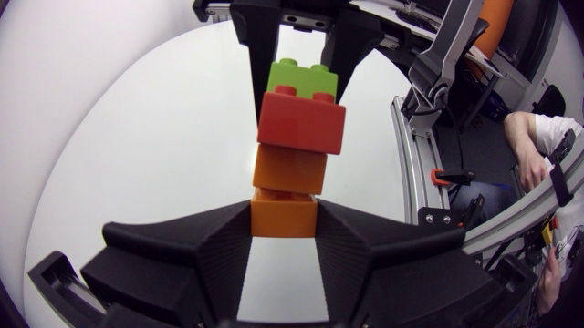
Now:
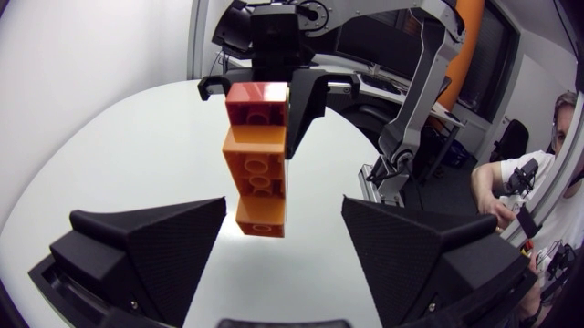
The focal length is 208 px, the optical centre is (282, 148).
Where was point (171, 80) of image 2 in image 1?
[196, 26]
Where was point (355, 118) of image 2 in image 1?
[392, 55]
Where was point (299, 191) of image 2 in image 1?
hidden
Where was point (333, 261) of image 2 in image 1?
[357, 196]
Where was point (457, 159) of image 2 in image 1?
[496, 112]
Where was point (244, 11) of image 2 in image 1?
out of view
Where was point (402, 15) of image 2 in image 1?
out of view
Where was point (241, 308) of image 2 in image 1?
[258, 241]
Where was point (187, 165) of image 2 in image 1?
[213, 101]
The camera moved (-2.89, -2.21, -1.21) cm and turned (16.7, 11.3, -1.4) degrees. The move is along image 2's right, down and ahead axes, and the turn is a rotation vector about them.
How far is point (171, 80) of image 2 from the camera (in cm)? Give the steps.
Same point in image 1: (196, 26)
Lens distortion: too large to triangulate
Estimated depth: about 102.6 cm
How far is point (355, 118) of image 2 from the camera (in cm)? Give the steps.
Same point in image 1: (392, 55)
Lens distortion: too large to triangulate
Estimated depth: about 106.1 cm
